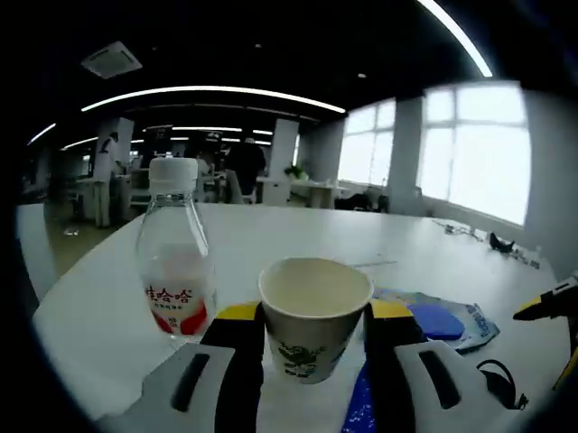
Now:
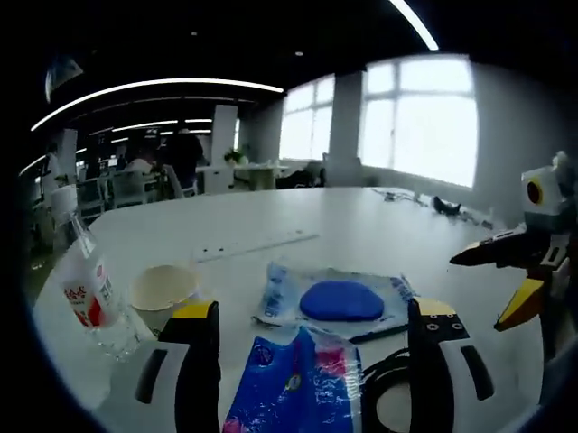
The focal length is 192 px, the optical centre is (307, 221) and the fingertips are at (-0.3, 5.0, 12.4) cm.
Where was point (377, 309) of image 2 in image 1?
[460, 331]
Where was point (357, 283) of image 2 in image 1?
[440, 307]
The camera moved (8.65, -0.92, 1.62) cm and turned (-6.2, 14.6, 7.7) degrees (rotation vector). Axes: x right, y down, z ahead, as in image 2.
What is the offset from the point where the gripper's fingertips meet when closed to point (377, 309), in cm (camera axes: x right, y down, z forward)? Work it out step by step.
Match in image 1: (460, 331)
Lens distortion: too large to triangulate
Estimated depth ~ 21.5 cm
Right of the camera ~ 8.9 cm
Down from the camera ~ 11.3 cm
Offset = (right, down, depth) - fingertips = (8.9, 11.3, 21.5) - (-0.3, 5.0, 12.4) = (9.2, 6.3, 9.1) cm
Between the fingers? no
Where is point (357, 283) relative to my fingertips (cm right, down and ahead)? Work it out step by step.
Match in image 1: (440, 307)
Lens distortion: too large to triangulate
Estimated depth ~ 26.6 cm
Right of the camera ~ 7.3 cm
Down from the camera ~ 9.1 cm
Offset = (right, down, depth) - fingertips = (7.3, 9.1, 26.6) - (-0.3, 5.0, 12.4) = (7.6, 4.1, 14.2) cm
Between the fingers? no
